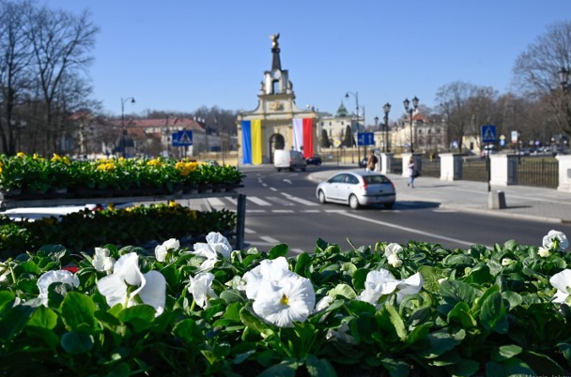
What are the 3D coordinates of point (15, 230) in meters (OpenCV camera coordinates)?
(-3.65, 0.56, 8.77)

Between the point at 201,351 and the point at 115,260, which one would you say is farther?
the point at 115,260

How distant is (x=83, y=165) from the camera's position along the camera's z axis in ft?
30.9

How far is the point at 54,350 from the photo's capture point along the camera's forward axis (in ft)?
6.22

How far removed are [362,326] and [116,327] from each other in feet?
2.61

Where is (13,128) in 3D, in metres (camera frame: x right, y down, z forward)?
(-23.08, -5.06, 55.13)

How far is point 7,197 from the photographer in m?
8.09

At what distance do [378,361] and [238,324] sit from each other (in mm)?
535

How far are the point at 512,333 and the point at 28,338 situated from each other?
1.62 metres

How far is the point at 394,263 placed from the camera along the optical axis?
3337 mm

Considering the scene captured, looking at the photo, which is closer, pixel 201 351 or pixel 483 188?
pixel 201 351

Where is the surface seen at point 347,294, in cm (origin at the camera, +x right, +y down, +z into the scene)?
(25, 43, 262)

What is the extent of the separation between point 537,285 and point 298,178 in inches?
1857

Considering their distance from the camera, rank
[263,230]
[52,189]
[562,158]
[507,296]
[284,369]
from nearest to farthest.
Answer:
1. [284,369]
2. [507,296]
3. [52,189]
4. [263,230]
5. [562,158]

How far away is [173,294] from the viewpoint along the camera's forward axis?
2.87m

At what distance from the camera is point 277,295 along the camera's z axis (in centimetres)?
212

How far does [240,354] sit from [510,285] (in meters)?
1.46

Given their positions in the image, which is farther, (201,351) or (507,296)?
(507,296)

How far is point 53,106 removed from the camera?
2332 inches

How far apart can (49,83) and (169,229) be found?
163 feet

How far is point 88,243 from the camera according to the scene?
30.0ft

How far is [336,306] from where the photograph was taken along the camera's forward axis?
7.24ft

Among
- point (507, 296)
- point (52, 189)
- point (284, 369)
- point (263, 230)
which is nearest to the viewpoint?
point (284, 369)
